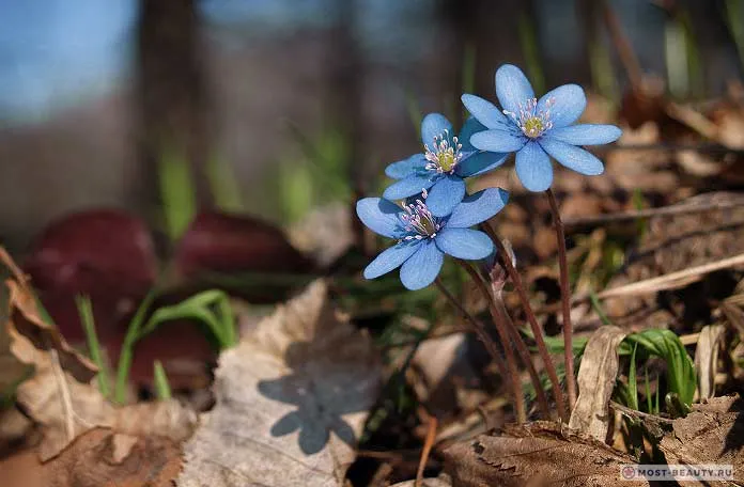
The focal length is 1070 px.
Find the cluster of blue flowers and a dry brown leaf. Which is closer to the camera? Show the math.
Cluster of blue flowers: pixel (475, 156), depth: about 19.2 cm
Dry brown leaf: pixel (73, 387), depth: about 24.4 cm
Comparison: 19.2 < 24.4
Closer to the camera: cluster of blue flowers
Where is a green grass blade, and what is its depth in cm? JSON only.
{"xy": [129, 347], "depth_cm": 25.5}
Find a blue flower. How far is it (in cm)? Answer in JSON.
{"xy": [537, 128], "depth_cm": 18.9}
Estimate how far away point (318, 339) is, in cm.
24.7
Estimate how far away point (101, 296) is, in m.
0.30
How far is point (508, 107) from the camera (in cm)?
19.6
